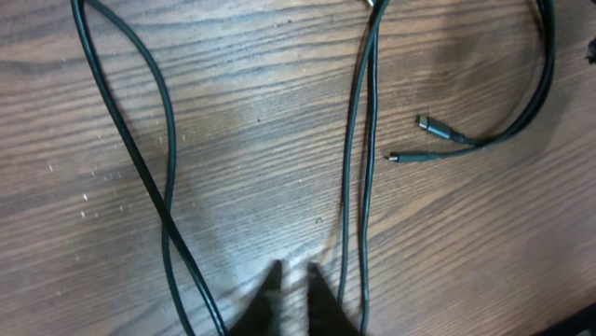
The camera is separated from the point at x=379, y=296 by 9.8 in.
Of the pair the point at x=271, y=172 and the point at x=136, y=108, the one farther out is the point at x=271, y=172.
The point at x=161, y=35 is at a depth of 6.5 in.
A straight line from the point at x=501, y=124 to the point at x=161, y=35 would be 10.2 in long.
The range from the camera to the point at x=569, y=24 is 9.6 in.
